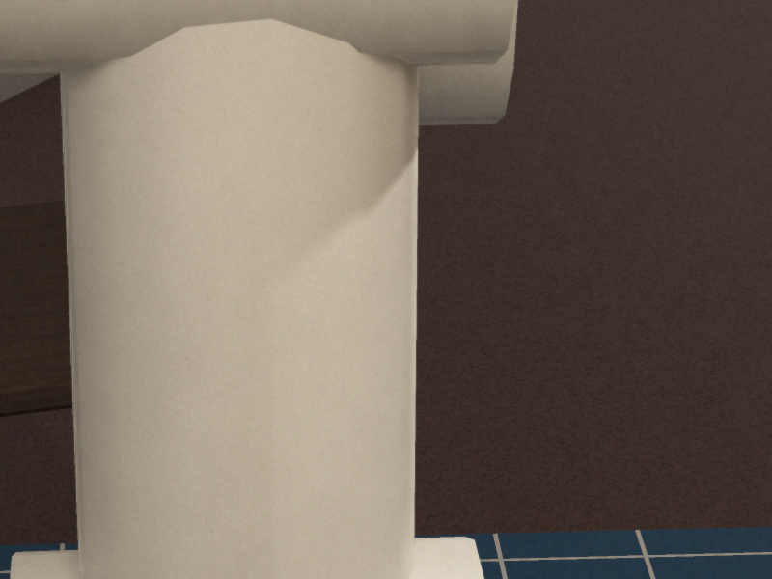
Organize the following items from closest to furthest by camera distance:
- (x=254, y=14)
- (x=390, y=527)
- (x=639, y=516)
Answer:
(x=254, y=14)
(x=390, y=527)
(x=639, y=516)

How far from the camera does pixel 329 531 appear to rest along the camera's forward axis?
1.996 ft

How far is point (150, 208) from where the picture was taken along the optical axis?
58.0 cm

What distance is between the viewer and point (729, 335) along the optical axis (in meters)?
3.550

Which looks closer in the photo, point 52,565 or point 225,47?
point 225,47

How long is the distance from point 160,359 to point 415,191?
6.9 centimetres

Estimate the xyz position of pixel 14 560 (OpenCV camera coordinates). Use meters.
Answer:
(-0.087, 0.064, 0.650)

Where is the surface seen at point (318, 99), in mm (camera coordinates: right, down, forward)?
(-14, -39, 572)

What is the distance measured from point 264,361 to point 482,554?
38.2 centimetres

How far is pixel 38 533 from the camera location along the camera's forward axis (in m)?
3.028

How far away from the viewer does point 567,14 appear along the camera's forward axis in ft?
15.979

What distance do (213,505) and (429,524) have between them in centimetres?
246.4

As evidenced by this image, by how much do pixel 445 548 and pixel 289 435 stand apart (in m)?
0.077

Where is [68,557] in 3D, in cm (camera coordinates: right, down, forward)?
(-7.5, 6.3, 65.2)

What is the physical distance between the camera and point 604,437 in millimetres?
3264

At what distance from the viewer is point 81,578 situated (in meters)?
0.642

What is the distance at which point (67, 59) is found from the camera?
0.570 metres

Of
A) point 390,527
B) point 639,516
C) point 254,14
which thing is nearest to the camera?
point 254,14

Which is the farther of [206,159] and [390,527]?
[390,527]

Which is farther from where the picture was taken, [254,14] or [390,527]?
[390,527]

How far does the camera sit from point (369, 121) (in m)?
0.582

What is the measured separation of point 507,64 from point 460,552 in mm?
144

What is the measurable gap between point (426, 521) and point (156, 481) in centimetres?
246.9
